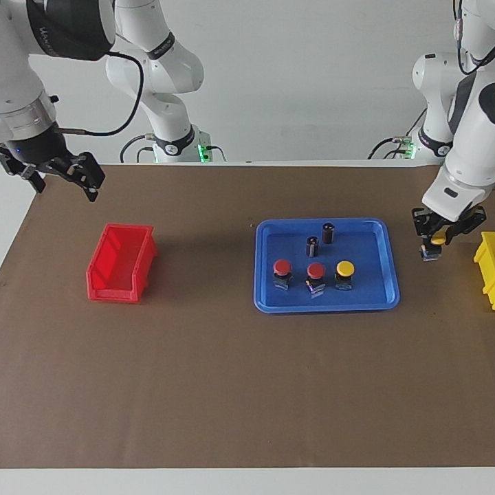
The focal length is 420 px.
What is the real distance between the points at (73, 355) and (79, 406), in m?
0.115
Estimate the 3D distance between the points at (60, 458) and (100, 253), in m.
0.424
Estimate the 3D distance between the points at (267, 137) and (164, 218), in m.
0.945
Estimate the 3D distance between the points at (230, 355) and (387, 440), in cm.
35.9
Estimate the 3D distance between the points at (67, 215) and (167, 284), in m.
0.365
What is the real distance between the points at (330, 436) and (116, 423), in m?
0.417
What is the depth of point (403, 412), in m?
0.842
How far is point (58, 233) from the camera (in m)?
1.084
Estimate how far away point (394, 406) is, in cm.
85.1
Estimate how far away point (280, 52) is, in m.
1.615
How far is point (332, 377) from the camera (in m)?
0.881
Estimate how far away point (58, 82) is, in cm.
167.3
